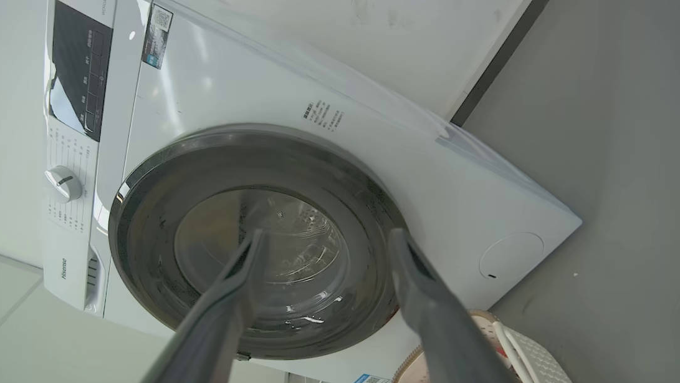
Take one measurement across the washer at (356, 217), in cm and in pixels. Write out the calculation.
True span ≈ 82.3 cm
Edge pixels: (47, 132), (532, 266)
Span in the image = √((532 - 47)² + (266 - 132)²) = 503 px
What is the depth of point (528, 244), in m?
0.526
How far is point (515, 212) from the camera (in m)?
0.489
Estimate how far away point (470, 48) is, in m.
0.887
